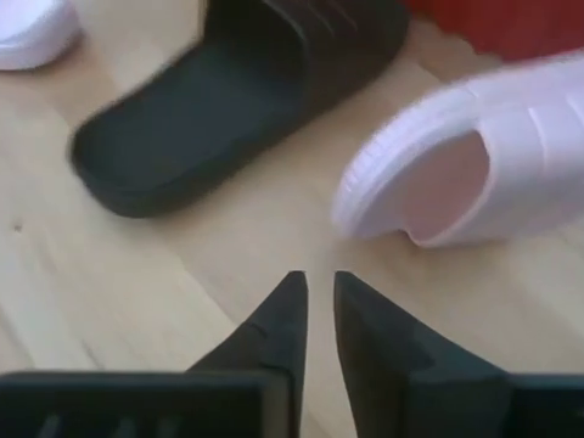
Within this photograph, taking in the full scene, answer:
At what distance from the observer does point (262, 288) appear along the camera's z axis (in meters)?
0.236

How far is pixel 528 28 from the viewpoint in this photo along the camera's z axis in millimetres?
281

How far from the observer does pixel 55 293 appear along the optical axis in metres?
0.232

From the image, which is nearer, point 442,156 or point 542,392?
point 542,392

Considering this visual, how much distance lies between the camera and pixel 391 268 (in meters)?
0.243

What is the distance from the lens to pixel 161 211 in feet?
0.765

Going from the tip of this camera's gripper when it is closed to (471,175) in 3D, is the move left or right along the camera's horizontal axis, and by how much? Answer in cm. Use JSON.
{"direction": "right", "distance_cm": 7.2}

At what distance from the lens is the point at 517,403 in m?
0.035

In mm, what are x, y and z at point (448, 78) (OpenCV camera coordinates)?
(124, -112, 312)

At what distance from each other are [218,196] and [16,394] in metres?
0.230

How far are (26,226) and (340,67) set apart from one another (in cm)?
23.3

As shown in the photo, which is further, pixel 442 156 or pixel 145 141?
pixel 145 141

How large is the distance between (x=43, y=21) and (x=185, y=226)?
0.197 m

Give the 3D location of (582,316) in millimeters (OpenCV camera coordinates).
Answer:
(172, 58, 233)

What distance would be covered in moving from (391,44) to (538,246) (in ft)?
0.596

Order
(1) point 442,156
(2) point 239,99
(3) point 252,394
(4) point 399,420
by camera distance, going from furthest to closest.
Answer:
1. (2) point 239,99
2. (1) point 442,156
3. (4) point 399,420
4. (3) point 252,394

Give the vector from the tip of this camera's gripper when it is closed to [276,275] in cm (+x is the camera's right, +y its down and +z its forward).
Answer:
(-1.9, 1.6, 13.1)

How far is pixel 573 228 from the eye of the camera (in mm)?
258

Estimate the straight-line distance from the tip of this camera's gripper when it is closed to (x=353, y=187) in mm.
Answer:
66

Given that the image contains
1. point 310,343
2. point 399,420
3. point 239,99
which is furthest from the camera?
point 239,99

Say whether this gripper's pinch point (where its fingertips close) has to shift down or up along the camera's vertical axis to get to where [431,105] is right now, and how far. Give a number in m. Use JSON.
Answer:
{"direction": "up", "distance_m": 0.066}

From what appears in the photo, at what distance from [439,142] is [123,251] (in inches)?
7.58

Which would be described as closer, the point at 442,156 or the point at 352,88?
the point at 442,156

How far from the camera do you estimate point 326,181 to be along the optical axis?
26.9 centimetres

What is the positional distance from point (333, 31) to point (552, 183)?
0.536 feet

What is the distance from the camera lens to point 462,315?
232 mm

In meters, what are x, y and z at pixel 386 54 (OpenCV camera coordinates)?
(0.073, -0.127, 0.303)
